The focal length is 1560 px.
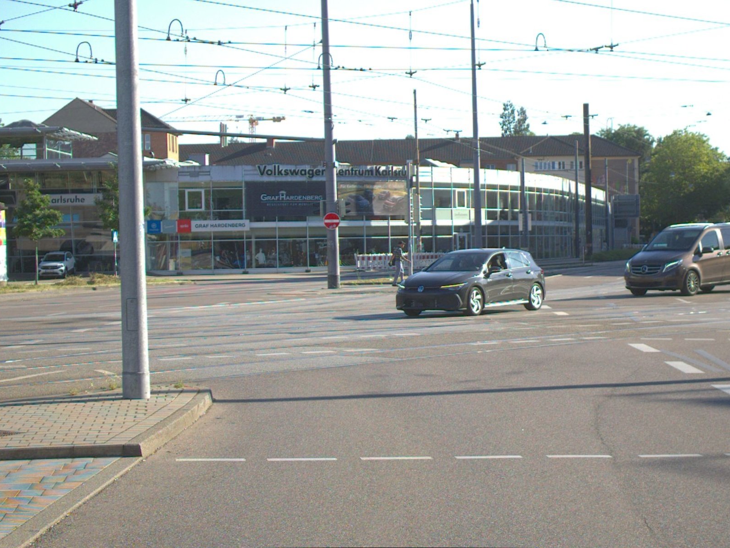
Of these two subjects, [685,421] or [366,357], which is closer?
[685,421]

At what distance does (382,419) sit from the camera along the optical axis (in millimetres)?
14469

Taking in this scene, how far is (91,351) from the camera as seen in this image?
24045 millimetres

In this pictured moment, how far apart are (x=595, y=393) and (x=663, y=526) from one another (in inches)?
319

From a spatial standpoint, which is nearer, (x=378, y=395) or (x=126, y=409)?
(x=126, y=409)

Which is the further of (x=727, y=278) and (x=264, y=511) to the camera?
(x=727, y=278)

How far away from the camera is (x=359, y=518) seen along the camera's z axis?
914 cm

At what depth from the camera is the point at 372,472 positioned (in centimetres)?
1104

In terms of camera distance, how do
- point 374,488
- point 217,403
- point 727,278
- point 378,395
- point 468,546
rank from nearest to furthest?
1. point 468,546
2. point 374,488
3. point 217,403
4. point 378,395
5. point 727,278

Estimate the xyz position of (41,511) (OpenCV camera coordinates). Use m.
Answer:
(-1.89, 1.38, 9.18)

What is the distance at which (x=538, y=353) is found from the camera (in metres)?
21.9

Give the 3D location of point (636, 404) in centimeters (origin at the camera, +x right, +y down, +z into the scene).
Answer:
(279, 133, 1600)

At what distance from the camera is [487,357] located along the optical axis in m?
21.2

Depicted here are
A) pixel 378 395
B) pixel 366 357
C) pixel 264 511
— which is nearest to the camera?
pixel 264 511

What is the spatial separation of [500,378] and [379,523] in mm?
9870

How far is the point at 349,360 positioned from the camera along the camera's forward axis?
21.0 metres

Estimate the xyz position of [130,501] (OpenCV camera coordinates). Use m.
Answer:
(-1.45, 1.40, 9.71)

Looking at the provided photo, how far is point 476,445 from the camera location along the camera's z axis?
12.5 m

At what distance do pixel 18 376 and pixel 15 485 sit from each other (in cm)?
926

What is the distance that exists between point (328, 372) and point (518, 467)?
7.99 metres

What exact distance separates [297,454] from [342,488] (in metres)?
1.82

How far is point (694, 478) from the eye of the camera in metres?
10.8

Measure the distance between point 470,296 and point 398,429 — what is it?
19.8m
